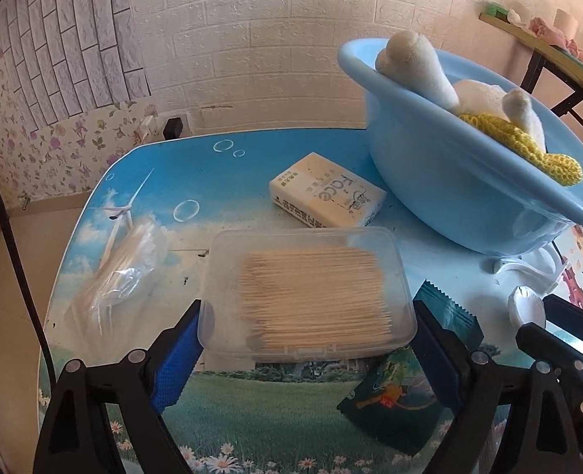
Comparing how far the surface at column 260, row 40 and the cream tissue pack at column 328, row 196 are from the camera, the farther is the surface at column 260, row 40.
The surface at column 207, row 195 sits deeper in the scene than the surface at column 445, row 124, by 11.0 centimetres.
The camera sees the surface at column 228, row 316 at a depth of 10.2 centimetres.
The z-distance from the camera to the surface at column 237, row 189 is 18.9 centimetres.
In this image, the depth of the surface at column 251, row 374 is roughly 11.5 centimetres.
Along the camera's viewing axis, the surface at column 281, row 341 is 9.7 centimetres out.
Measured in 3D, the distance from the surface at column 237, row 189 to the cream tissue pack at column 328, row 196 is 7.5 centimetres.
